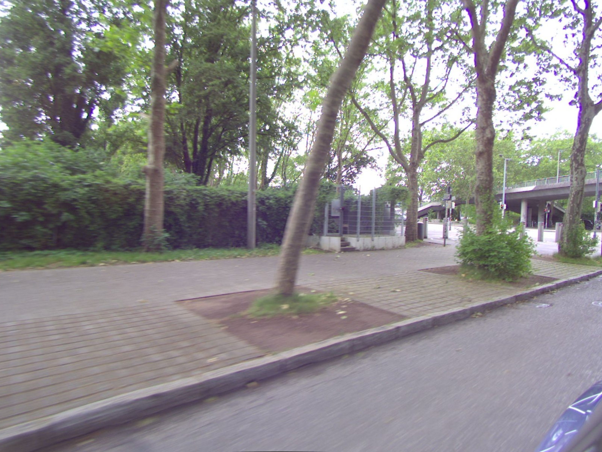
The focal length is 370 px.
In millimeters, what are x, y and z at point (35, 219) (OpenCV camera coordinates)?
(-7648, -187, 10346)

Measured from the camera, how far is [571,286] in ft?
32.2

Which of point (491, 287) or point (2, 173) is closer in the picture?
point (491, 287)

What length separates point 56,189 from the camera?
10291 millimetres

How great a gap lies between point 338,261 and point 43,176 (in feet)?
29.5

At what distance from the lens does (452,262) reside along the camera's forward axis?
1254 cm

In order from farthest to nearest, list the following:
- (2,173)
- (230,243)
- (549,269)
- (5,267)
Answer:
1. (230,243)
2. (549,269)
3. (2,173)
4. (5,267)

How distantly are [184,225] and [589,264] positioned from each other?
14.1 metres

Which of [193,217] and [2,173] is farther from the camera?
[193,217]

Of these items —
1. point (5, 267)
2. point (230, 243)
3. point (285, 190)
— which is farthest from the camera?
point (285, 190)

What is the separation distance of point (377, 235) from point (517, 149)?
54.9m

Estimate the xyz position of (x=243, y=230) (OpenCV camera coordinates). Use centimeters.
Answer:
(-226, 17, 1455)

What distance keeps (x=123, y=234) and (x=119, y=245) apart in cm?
59

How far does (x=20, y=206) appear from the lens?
32.2ft

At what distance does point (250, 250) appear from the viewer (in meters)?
13.2

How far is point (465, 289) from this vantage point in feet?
26.9

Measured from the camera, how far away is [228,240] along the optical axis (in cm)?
1421

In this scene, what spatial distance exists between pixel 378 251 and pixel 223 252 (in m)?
6.44

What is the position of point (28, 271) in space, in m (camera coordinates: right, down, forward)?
(-6.01, 0.96, 7.94)

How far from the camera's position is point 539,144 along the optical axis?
65.0 metres

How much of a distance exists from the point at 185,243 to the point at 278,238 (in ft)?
12.4

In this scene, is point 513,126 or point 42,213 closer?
point 42,213

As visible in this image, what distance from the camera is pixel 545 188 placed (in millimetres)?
54960
